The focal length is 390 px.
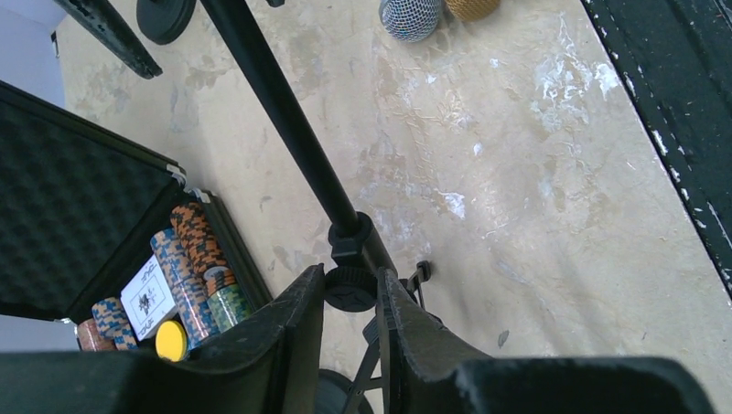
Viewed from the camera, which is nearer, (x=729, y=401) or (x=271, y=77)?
(x=271, y=77)

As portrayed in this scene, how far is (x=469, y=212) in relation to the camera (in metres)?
0.317

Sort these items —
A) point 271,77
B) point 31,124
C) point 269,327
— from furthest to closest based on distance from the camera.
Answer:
point 31,124
point 271,77
point 269,327

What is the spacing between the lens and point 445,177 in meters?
0.329

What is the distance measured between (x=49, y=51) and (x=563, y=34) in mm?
837

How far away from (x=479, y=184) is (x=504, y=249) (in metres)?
0.056

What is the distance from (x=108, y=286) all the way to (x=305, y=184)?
1.014 feet

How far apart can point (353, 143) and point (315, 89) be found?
0.257 feet

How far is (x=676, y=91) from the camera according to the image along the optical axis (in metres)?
0.253

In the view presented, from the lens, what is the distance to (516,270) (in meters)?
0.296

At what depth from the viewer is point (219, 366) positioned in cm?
6.4

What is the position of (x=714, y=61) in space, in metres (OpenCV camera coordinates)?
(0.220, -0.092, 0.243)

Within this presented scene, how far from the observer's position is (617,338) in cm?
26.0

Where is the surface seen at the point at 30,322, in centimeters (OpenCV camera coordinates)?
(-45.7, 15.7, 53.5)

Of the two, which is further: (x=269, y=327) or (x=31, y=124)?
(x=31, y=124)

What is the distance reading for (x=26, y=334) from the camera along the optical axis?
52.7 cm

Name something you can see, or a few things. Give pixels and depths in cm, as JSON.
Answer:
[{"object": "tripod", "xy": [349, 238], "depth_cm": 15.5}]

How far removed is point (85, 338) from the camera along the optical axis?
496 mm
